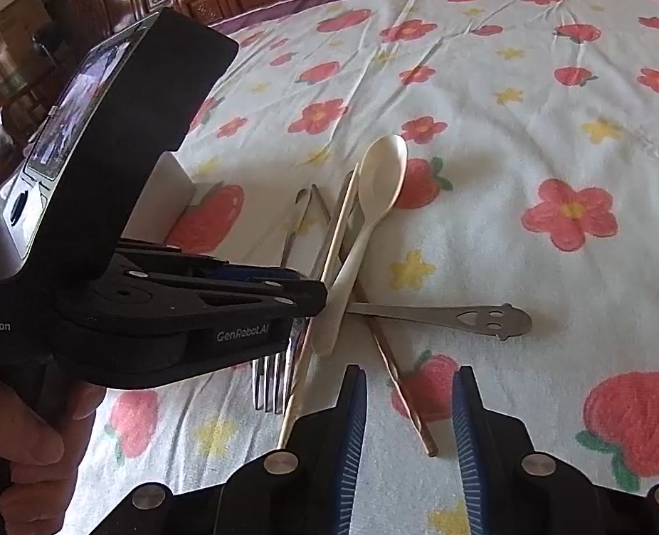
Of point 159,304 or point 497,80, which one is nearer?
point 159,304

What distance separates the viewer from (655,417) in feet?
0.458

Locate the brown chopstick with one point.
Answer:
(411,411)

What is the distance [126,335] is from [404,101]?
315 mm

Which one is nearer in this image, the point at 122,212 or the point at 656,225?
the point at 122,212

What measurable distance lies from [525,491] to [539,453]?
10 mm

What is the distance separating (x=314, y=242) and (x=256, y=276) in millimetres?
76

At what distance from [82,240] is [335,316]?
0.148m

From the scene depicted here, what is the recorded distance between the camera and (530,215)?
0.754 ft

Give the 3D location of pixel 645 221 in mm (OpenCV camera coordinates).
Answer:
(172, -27, 196)

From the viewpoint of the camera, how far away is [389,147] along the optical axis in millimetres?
287

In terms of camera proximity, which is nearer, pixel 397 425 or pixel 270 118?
pixel 397 425

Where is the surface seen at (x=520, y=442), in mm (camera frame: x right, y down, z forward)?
(41, 39, 84)

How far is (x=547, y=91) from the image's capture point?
0.295m

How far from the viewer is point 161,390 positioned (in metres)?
0.255

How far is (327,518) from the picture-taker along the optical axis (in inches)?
2.76

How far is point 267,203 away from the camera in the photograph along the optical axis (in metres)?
0.328

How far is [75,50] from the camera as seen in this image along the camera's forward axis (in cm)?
165.5
